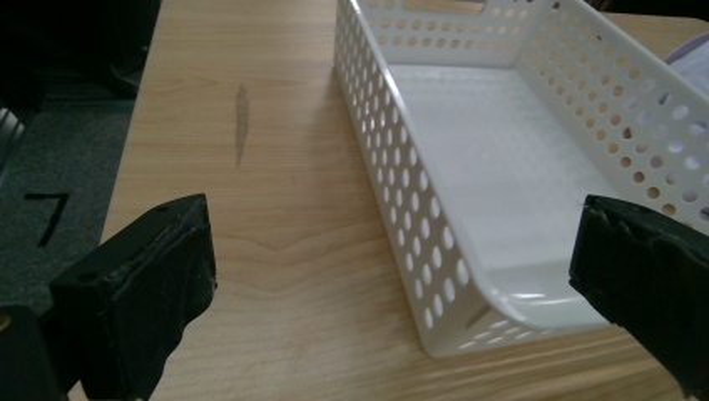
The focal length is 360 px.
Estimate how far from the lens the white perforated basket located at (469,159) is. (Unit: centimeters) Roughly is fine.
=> 28 centimeters.
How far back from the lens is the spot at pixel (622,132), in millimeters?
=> 271 millimeters.
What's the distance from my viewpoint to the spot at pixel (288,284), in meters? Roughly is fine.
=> 0.19 meters.
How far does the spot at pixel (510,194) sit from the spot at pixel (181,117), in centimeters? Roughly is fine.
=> 24 centimeters.
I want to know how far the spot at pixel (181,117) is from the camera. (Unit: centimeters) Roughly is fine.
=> 26 centimeters.
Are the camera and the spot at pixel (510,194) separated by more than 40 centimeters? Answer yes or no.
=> No.
